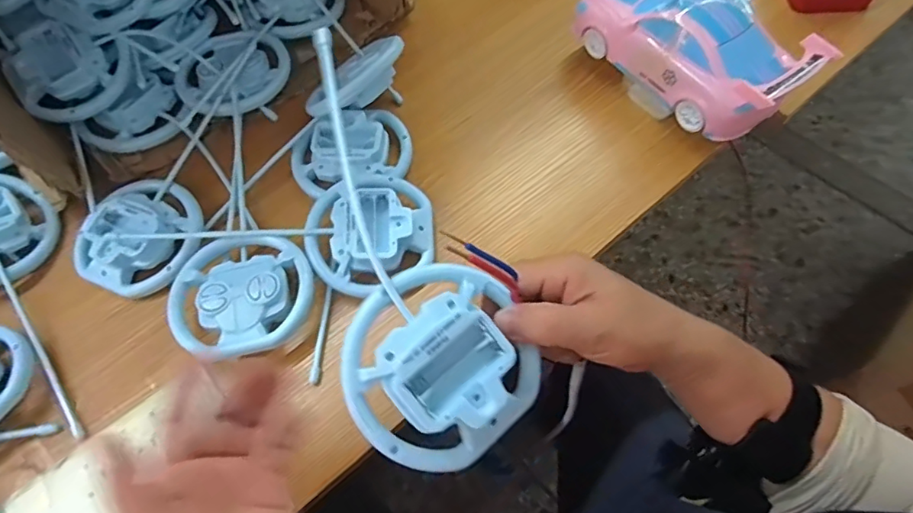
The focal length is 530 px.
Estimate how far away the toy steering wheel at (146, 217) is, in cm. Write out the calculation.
Edges: (75, 240), (200, 240)
Real span ≈ 10.2 cm
Span in the image = 200 − 75 = 125 px
Distance = focal length × real span / span in the image = 530 × 10.2 / 125 = 43.2 cm
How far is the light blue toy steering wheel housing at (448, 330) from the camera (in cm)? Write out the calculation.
Edges: (314, 33), (510, 429)
Real span ≈ 23.0 cm
Span in the image = √((510 − 314)² + (429 − 33)²) = 442 px
Distance = focal length × real span / span in the image = 530 × 23.0 / 442 = 27.6 cm
